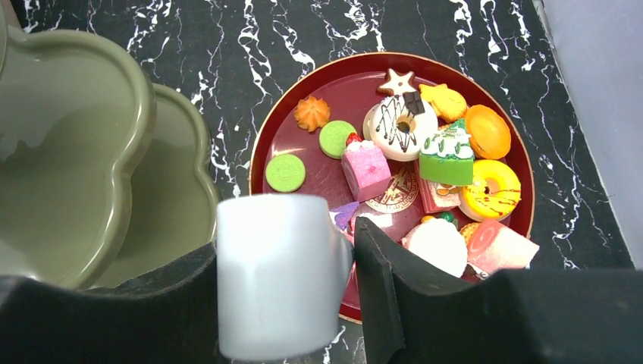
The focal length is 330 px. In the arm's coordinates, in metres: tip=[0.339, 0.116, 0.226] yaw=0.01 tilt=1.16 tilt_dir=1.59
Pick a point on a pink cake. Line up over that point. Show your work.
Pink cake: at (365, 166)
Spot straight below the gripper: (304, 224)
Offset right in the image ≈ 0.046 m
Offset up in the image ≈ 0.080 m
Image right, in the arm's axes = (cos(yaw), sin(yaw)) = (cos(0.01), sin(0.01)) = (1.000, 0.010)
Image up, in the arm's axes = (-sin(yaw), cos(yaw)) = (-0.010, 1.000)
Move = offset right × image right + offset up × image up = 0.046 × (1.000, 0.010) + 0.080 × (-0.010, 1.000) = (0.045, 0.080) m
Goal = tip + move = (0.339, 0.116) + (0.045, 0.080) = (0.384, 0.196) m
Length of the move = √(0.045² + 0.080²) = 0.092 m
Lined up before moving (within 0.02 m)? 0.092 ≥ 0.02, so no
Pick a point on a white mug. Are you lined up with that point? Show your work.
White mug: at (284, 252)
Spot straight below the gripper: (304, 224)
Offset right in the image ≈ -0.001 m
Offset up in the image ≈ -0.017 m
Image right, in the arm's axes = (cos(yaw), sin(yaw)) = (cos(0.01), sin(0.01)) = (1.000, 0.010)
Image up, in the arm's axes = (-sin(yaw), cos(yaw)) = (-0.010, 1.000)
Move = offset right × image right + offset up × image up = -0.001 × (1.000, 0.010) + (-0.017) × (-0.010, 1.000) = (-0.001, -0.017) m
Goal = tip + move = (0.339, 0.116) + (-0.001, -0.017) = (0.338, 0.099) m
Length of the move = √((-0.001)² + (-0.017)²) = 0.017 m
Lined up (within 0.02 m)? 0.017 < 0.02, so yes
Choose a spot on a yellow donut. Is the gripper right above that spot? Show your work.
Yellow donut: at (490, 197)
Spot straight below the gripper: (304, 224)
Offset right in the image ≈ 0.177 m
Offset up in the image ≈ 0.054 m
Image right, in the arm's axes = (cos(yaw), sin(yaw)) = (cos(0.01), sin(0.01)) = (1.000, 0.010)
Image up, in the arm's axes = (-sin(yaw), cos(yaw)) = (-0.010, 1.000)
Move = offset right × image right + offset up × image up = 0.177 × (1.000, 0.010) + 0.054 × (-0.010, 1.000) = (0.176, 0.056) m
Goal = tip + move = (0.339, 0.116) + (0.176, 0.056) = (0.515, 0.172) m
Length of the move = √(0.176² + 0.056²) = 0.185 m
Lined up (within 0.02 m)? 0.185 ≥ 0.02, so no
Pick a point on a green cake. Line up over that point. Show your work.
Green cake: at (445, 153)
Spot straight below the gripper: (304, 224)
Offset right in the image ≈ 0.117 m
Offset up in the image ≈ 0.084 m
Image right, in the arm's axes = (cos(yaw), sin(yaw)) = (cos(0.01), sin(0.01)) = (1.000, 0.010)
Image up, in the arm's axes = (-sin(yaw), cos(yaw)) = (-0.010, 1.000)
Move = offset right × image right + offset up × image up = 0.117 × (1.000, 0.010) + 0.084 × (-0.010, 1.000) = (0.116, 0.085) m
Goal = tip + move = (0.339, 0.116) + (0.116, 0.085) = (0.455, 0.201) m
Length of the move = √(0.116² + 0.085²) = 0.144 m
Lined up before moving (within 0.02 m)? 0.144 ≥ 0.02, so no
